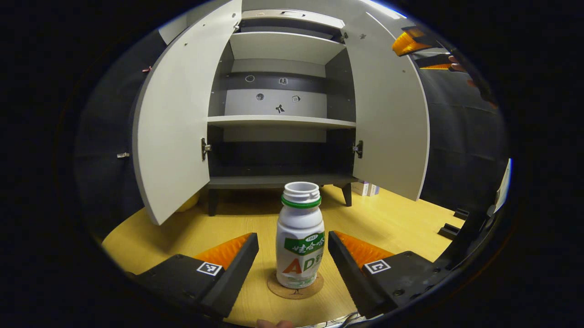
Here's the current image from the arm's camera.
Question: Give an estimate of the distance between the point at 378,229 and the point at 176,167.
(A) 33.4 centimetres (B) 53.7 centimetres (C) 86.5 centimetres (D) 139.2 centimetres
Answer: B

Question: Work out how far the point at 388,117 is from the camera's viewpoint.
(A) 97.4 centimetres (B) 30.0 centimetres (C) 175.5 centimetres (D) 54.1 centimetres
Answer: B

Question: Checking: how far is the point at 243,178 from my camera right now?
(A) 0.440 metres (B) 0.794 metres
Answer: A

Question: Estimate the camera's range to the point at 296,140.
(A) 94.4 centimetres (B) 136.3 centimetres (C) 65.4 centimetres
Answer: C

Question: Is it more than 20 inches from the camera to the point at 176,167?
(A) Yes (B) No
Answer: B

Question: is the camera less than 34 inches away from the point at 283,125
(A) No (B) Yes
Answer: B

